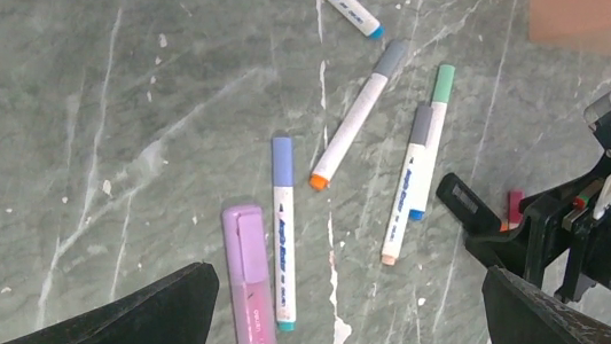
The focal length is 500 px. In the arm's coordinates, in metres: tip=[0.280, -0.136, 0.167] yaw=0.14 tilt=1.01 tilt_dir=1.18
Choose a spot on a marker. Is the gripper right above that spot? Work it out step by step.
Marker: at (388, 64)
Spot straight below the gripper: (177, 231)
Error right in the picture ≈ 0.143 m
Error up in the picture ≈ 0.111 m
Picture right, in the arm's axes = (cos(yaw), sin(yaw)) = (cos(0.14), sin(0.14)) = (0.990, 0.140)
Picture up, in the arm's axes = (-sin(yaw), cos(yaw)) = (-0.140, 0.990)
Move = error right × picture right + error up × picture up = 0.143 × (0.990, 0.140) + 0.111 × (-0.140, 0.990) = (0.126, 0.130) m
Target = tip + move = (0.280, -0.136) + (0.126, 0.130) = (0.406, -0.006) m
Length of the move = √(0.126² + 0.130²) = 0.181 m
Lined up (within 0.02 m)? 0.181 ≥ 0.02, so no
